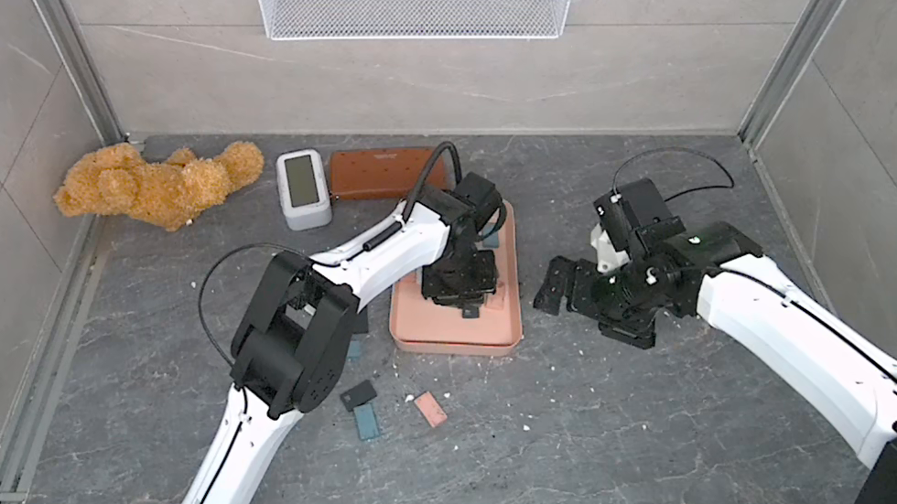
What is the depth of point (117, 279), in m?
1.047
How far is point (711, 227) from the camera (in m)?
0.619
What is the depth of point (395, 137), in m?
1.233
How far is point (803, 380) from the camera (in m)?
0.509
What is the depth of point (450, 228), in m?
0.743
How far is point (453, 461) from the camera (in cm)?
86.5
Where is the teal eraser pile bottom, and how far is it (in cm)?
(368, 426), 88.7 cm
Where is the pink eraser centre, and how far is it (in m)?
(434, 413), 0.897 m
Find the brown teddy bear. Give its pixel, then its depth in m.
(172, 192), 1.008 m
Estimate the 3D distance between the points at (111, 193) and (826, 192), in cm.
113.0
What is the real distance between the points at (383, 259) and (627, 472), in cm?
46.6
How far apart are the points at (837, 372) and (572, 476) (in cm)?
45.1
